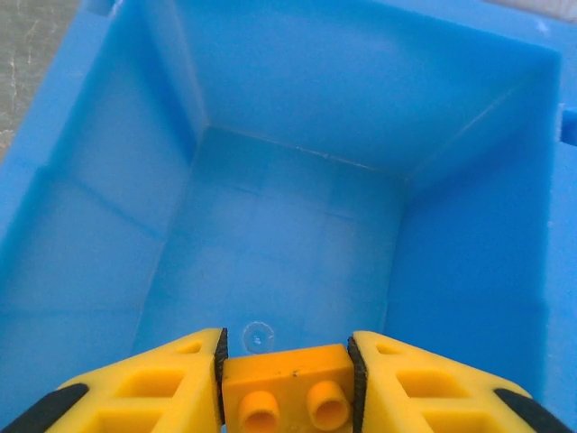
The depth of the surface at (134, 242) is 15.7 cm.
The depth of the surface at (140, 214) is 15.5 cm.
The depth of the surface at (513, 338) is 10.5 cm.
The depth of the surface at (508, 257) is 11.5 cm.
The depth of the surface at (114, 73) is 11.1 cm.
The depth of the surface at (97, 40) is 10.0 cm.
